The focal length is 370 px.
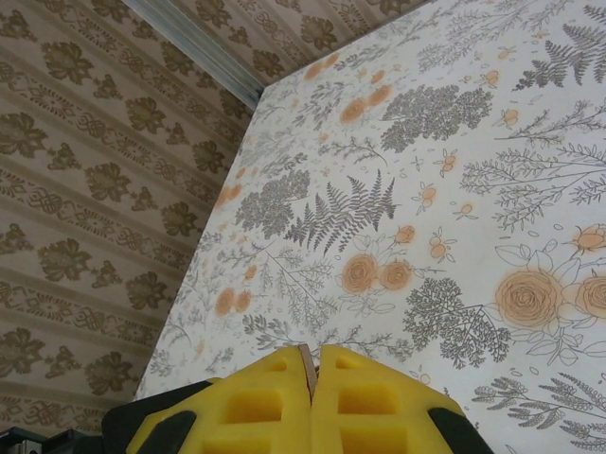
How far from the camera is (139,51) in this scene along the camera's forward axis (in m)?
0.659

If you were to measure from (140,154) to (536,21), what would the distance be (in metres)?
0.598

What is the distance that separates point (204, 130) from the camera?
2.421 ft

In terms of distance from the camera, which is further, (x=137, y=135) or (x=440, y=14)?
(x=137, y=135)

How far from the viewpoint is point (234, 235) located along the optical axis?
0.557 metres

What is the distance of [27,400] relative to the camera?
20.55 inches

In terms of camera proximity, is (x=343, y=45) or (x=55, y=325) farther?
(x=343, y=45)

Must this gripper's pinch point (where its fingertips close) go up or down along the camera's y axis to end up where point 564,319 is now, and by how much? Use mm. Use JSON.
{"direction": "down", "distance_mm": 22}

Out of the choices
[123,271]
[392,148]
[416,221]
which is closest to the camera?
[416,221]

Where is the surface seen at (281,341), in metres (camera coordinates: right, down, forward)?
(-0.025, 0.121, 0.387)

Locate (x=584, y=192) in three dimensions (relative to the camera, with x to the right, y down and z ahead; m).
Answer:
(0.192, -0.024, 0.251)

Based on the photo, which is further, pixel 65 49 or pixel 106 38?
pixel 106 38

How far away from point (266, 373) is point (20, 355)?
0.614m

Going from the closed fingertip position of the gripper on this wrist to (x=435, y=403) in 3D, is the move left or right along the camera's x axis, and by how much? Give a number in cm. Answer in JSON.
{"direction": "right", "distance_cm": 2.1}

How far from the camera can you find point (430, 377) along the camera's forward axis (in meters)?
0.266

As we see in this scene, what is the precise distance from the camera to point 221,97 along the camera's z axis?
2.527ft

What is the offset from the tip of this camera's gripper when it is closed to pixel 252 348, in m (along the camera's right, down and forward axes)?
(-0.061, 0.101, 0.322)

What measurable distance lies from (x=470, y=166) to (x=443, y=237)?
7.0 cm

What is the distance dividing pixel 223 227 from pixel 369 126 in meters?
0.281

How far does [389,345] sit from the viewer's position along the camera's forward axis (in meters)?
0.300

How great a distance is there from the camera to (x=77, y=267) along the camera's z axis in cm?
57.4

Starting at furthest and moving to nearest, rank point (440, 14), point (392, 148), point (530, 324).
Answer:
point (440, 14)
point (392, 148)
point (530, 324)

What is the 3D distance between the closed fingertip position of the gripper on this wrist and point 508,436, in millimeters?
196

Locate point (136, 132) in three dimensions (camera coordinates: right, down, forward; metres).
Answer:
(-0.298, -0.166, 0.649)

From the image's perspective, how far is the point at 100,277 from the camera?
1.957 feet

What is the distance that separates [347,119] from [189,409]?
0.467 metres

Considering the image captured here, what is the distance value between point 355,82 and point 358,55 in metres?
0.063
